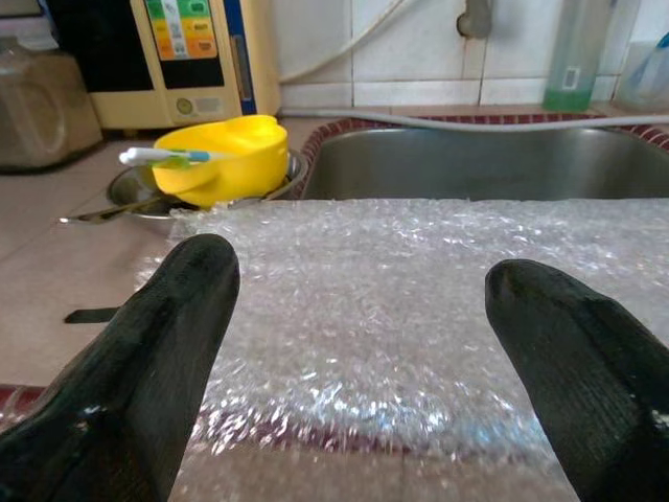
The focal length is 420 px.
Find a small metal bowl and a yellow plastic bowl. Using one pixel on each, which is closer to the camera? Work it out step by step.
Small metal bowl: at (133, 185), depth ≈ 35.8 cm
Yellow plastic bowl: at (224, 178), depth ≈ 31.4 cm
Depths: 31.4 < 35.8
Closer: yellow plastic bowl
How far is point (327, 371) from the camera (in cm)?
18.2
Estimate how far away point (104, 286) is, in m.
0.274
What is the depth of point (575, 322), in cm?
7.1
